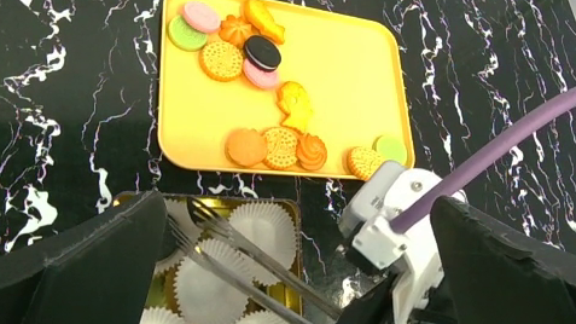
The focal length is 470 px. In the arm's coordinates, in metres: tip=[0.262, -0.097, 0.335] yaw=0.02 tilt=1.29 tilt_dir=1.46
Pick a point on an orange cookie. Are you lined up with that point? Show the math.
Orange cookie: at (221, 59)
Going straight down, the gripper lands at: (155, 294)
Offset right in the image ≈ 0.037 m
Offset up in the image ≈ 0.246 m
Image right, in the arm's axes = (cos(yaw), sin(yaw)) = (cos(0.02), sin(0.02)) = (1.000, 0.020)
Image up, in the arm's axes = (-sin(yaw), cos(yaw)) = (-0.020, 1.000)
Move = offset right × image right + offset up × image up = 0.037 × (1.000, 0.020) + 0.246 × (-0.020, 1.000) = (0.032, 0.247) m
Goal = tip + move = (0.262, -0.097) + (0.032, 0.247) = (0.294, 0.150) m
Distance to move = √(0.032² + 0.247²) = 0.249 m
Lined up (within 0.02 m)? 0.249 ≥ 0.02, so no
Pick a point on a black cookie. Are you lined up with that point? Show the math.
Black cookie: at (261, 51)
Going straight down, the gripper lands at: (155, 294)
Offset right in the image ≈ 0.079 m
Offset up in the image ≈ 0.263 m
Image right, in the arm's axes = (cos(yaw), sin(yaw)) = (cos(0.02), sin(0.02)) = (1.000, 0.020)
Image up, in the arm's axes = (-sin(yaw), cos(yaw)) = (-0.020, 1.000)
Move = offset right × image right + offset up × image up = 0.079 × (1.000, 0.020) + 0.263 × (-0.020, 1.000) = (0.074, 0.265) m
Goal = tip + move = (0.262, -0.097) + (0.074, 0.265) = (0.336, 0.168) m
Distance to move = √(0.074² + 0.265²) = 0.275 m
Lined up (within 0.02 m)? 0.275 ≥ 0.02, so no
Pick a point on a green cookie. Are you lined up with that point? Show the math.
Green cookie: at (184, 35)
Going straight down, the gripper lands at: (155, 294)
Offset right in the image ≈ -0.006 m, after correcting for the viewing angle (in raw pixels, the point is right of the landing spot)
Offset up in the image ≈ 0.268 m
Image right, in the arm's axes = (cos(yaw), sin(yaw)) = (cos(0.02), sin(0.02)) = (1.000, 0.020)
Image up, in the arm's axes = (-sin(yaw), cos(yaw)) = (-0.020, 1.000)
Move = offset right × image right + offset up × image up = -0.006 × (1.000, 0.020) + 0.268 × (-0.020, 1.000) = (-0.011, 0.268) m
Goal = tip + move = (0.262, -0.097) + (-0.011, 0.268) = (0.251, 0.171) m
Distance to move = √((-0.011)² + 0.268²) = 0.268 m
Lined up (within 0.02 m)? 0.268 ≥ 0.02, so no
